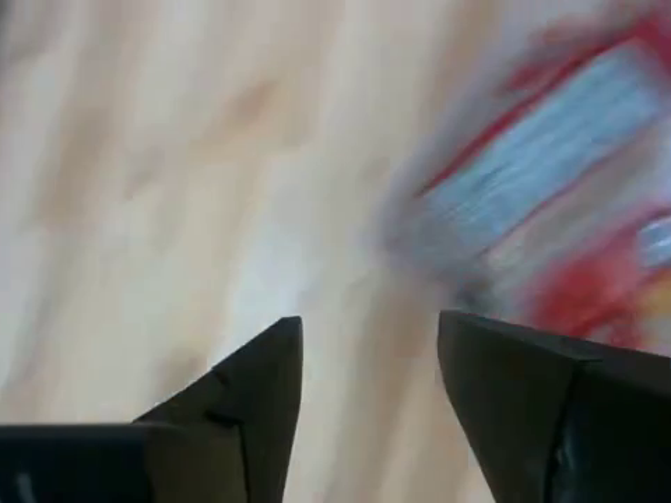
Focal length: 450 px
Please compare point (557, 193) and point (218, 165) and say which is nearer to the camera. -> point (557, 193)
From this vantage point, how far off is point (125, 257) in cm? Leave out the unit. -> 31.3
What is the distance between the camera and point (373, 234) in cm? Leave out the unit. -> 29.9
In this picture, how far from the camera is point (379, 475) in cm? Leave out the unit. -> 27.8
Checking: how far is point (264, 352) from my camera right now in cm? Leave out the unit. -> 8.2
Tell me the distance between the camera and point (625, 67). In cm, please. Leave out the unit. -> 21.9
If I drew a straight line from point (125, 257) to point (379, 475), how long would it be in cm? Leave out the unit. -> 22.3
